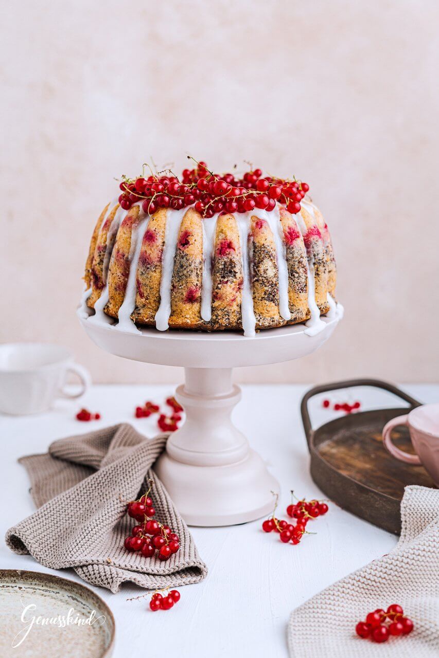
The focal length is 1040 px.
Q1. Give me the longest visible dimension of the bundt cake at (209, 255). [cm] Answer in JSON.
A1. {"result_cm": 20.6}

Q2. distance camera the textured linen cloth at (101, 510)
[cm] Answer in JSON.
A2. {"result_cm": 90.8}

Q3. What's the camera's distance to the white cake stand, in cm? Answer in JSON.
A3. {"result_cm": 95.1}

